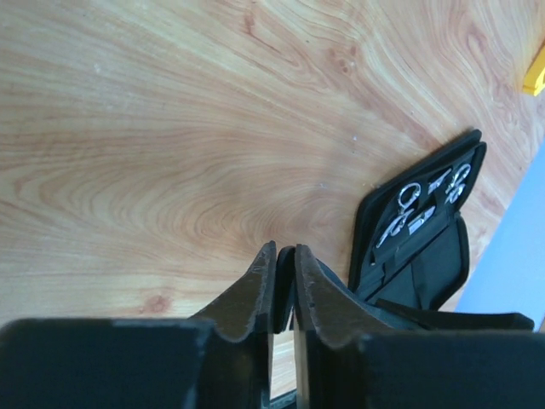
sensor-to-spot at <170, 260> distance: 184 millimetres.
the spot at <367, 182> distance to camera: 287 millimetres.
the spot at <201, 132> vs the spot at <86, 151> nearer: The spot at <86, 151>.
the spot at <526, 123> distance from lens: 563 millimetres.
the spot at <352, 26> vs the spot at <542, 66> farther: The spot at <542, 66>.
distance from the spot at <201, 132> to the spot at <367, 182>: 162 millimetres.
